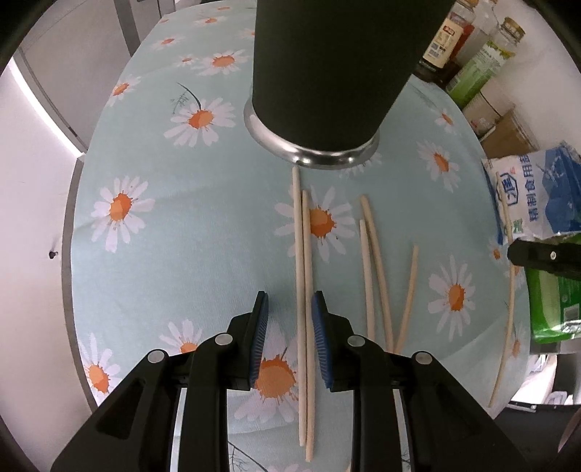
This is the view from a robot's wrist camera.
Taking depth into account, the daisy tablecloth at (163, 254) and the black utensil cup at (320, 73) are 14 cm apart.
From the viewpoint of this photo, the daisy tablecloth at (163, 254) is 13 cm away.
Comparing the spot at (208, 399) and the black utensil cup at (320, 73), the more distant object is the black utensil cup at (320, 73).
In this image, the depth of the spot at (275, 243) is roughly 14 cm.
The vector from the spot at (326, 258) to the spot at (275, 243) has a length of 3 cm.
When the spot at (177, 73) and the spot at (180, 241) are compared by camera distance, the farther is the spot at (177, 73).
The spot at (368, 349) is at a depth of 7 cm.
